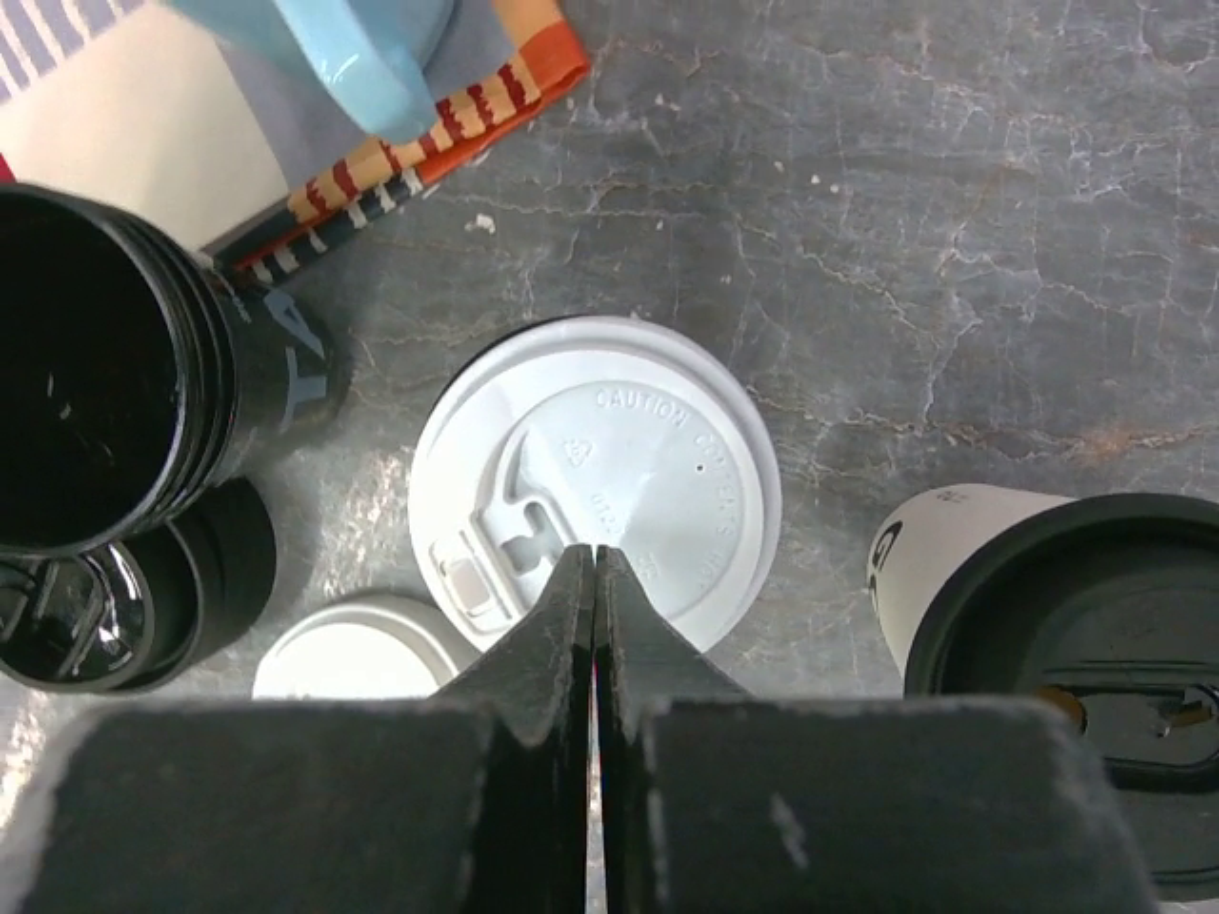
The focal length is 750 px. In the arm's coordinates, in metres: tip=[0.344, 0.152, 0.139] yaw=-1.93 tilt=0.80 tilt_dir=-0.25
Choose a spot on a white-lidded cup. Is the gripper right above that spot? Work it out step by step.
White-lidded cup: pixel (595, 486)
Spot straight below the gripper: (607, 542)
Offset right in the picture ~ -0.003 m
Offset up in the picture ~ 0.013 m
Picture right, in the arm's axes = (cos(yaw), sin(yaw)) = (cos(-1.93), sin(-1.93)) = (-0.352, -0.936)
Picture up, in the arm's axes = (-sin(yaw), cos(yaw)) = (0.936, -0.352)
Move = offset right * picture right + offset up * picture up = -0.003 * (-0.352, -0.936) + 0.013 * (0.936, -0.352) = (0.013, -0.002) m
Target = tip + move = (0.344, 0.152) + (0.013, -0.002) = (0.357, 0.150) m
Length of the move = sqrt(0.013**2 + (-0.002)**2) = 0.013 m
Lined up (within 0.02 m)? 0.013 < 0.02, so yes
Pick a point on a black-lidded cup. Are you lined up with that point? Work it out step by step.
Black-lidded cup: pixel (1077, 638)
Spot straight below the gripper: (607, 542)
Offset right in the picture ~ 0.093 m
Offset up in the picture ~ -0.014 m
Picture right, in the arm's axes = (cos(yaw), sin(yaw)) = (cos(-1.93), sin(-1.93)) = (-0.352, -0.936)
Picture up, in the arm's axes = (-sin(yaw), cos(yaw)) = (0.936, -0.352)
Move = offset right * picture right + offset up * picture up = 0.093 * (-0.352, -0.936) + (-0.014) * (0.936, -0.352) = (-0.046, -0.082) m
Target = tip + move = (0.344, 0.152) + (-0.046, -0.082) = (0.298, 0.070) m
Length of the move = sqrt((-0.046)**2 + (-0.082)**2) = 0.094 m
Lined up (within 0.02 m)? 0.094 >= 0.02, so no
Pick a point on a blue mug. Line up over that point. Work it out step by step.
Blue mug: pixel (326, 29)
Spot straight below the gripper: (607, 542)
Offset right in the picture ~ -0.062 m
Offset up in the picture ~ 0.118 m
Picture right, in the arm's axes = (cos(yaw), sin(yaw)) = (cos(-1.93), sin(-1.93)) = (-0.352, -0.936)
Picture up, in the arm's axes = (-sin(yaw), cos(yaw)) = (0.936, -0.352)
Move = offset right * picture right + offset up * picture up = -0.062 * (-0.352, -0.936) + 0.118 * (0.936, -0.352) = (0.132, 0.016) m
Target = tip + move = (0.344, 0.152) + (0.132, 0.016) = (0.476, 0.168) m
Length of the move = sqrt(0.132**2 + 0.016**2) = 0.133 m
Lined up before moving (within 0.02 m)? 0.133 >= 0.02, so no
